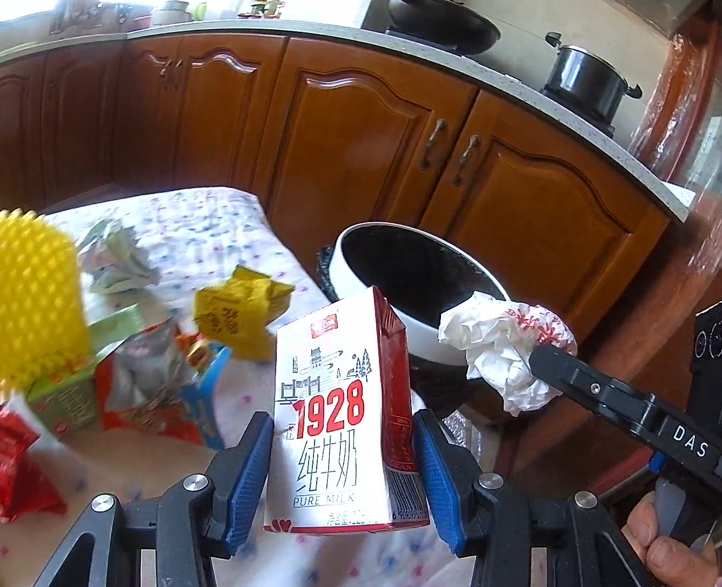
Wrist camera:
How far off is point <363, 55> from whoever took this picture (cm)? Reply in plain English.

62.7cm from the camera.

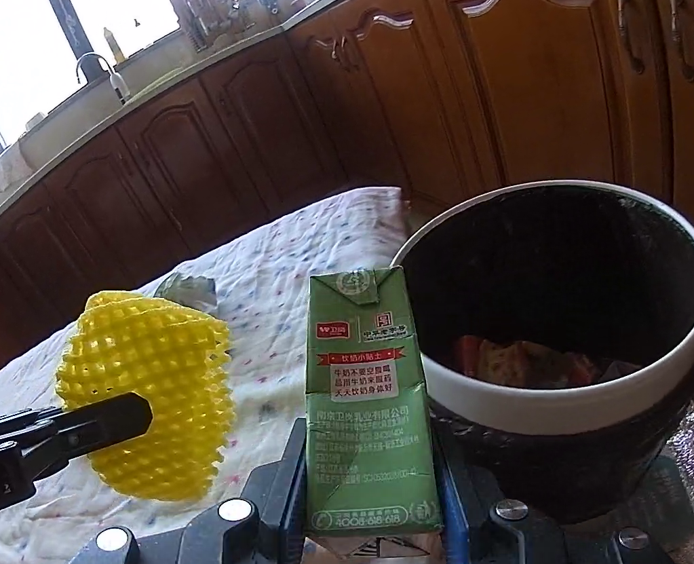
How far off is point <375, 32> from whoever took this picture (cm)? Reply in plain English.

87.3cm from the camera.

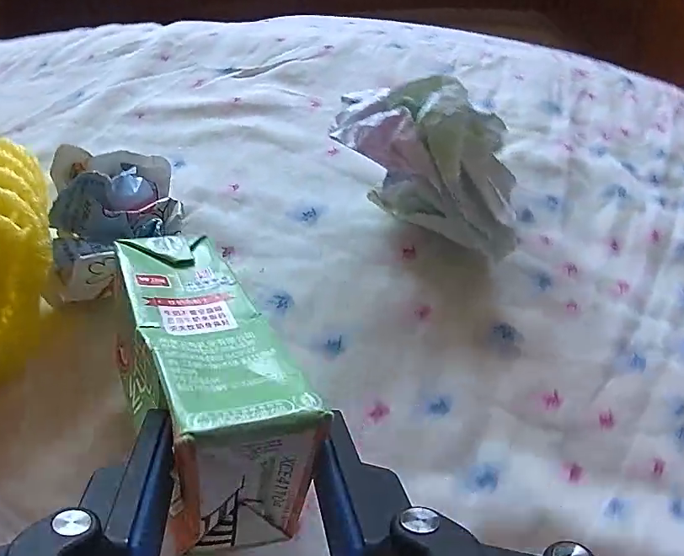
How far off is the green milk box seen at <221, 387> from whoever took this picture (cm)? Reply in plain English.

10.4cm from the camera.

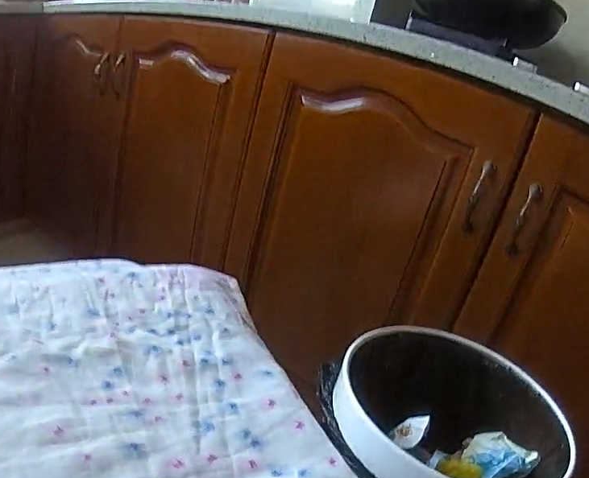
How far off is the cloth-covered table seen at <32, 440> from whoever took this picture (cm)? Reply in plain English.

27.4cm from the camera.

